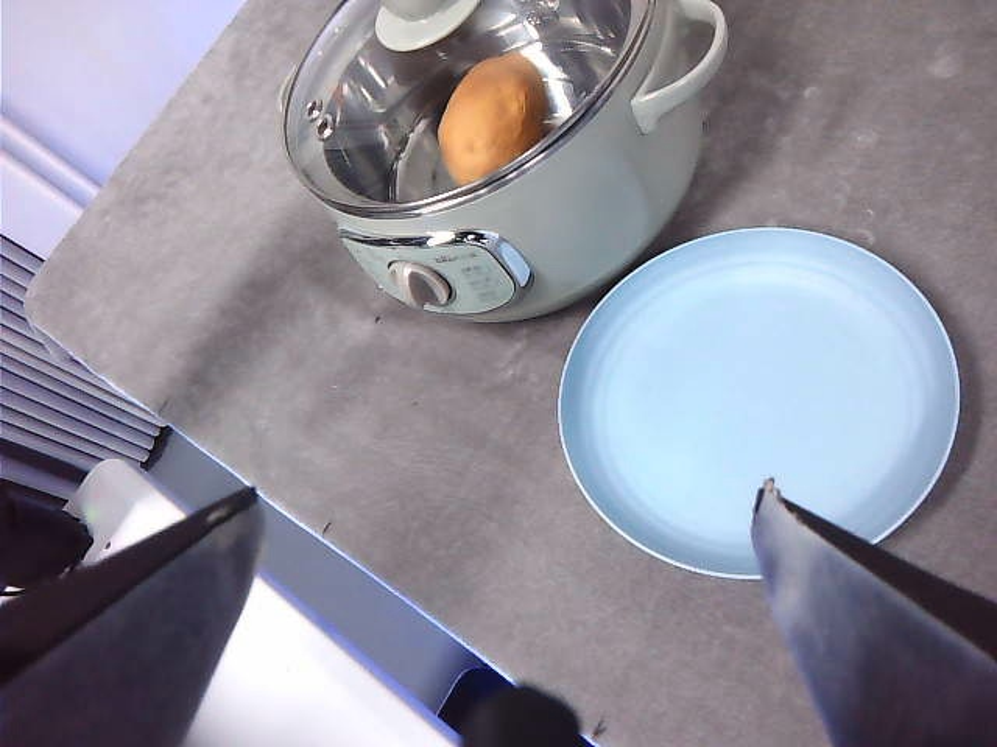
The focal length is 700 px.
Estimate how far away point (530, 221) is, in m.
0.37
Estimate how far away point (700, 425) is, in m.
0.39
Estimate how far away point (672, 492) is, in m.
0.38
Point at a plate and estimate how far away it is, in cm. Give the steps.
Pixel: (759, 396)
Opposite edges: (565, 458), (950, 340)
Apparent span = sqrt((950 - 565)^2 + (458 - 340)^2) = 403 px
Real span: about 19.9 cm
Depth = focal length * real span / apparent span = 700 * 19.9 / 403 = 34.6 cm
